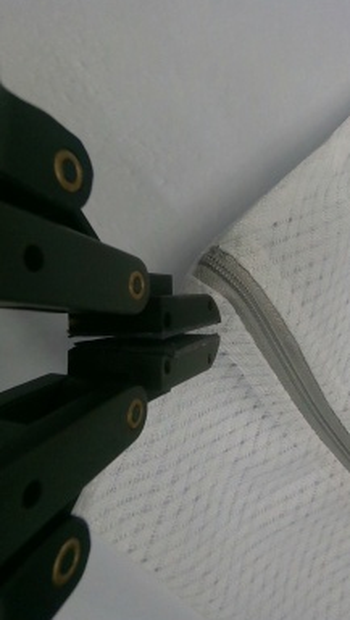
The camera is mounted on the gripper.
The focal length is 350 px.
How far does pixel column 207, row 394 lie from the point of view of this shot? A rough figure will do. ~0.13 m
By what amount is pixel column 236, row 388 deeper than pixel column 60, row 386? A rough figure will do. ~0.05 m
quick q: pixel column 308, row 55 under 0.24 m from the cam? yes
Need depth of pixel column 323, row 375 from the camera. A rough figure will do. ~0.15 m
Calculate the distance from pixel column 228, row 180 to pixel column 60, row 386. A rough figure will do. ~0.10 m
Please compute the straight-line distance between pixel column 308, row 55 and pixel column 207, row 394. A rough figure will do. ~0.14 m
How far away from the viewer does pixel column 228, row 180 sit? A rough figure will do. ~0.13 m
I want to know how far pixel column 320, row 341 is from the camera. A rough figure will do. ~0.14 m
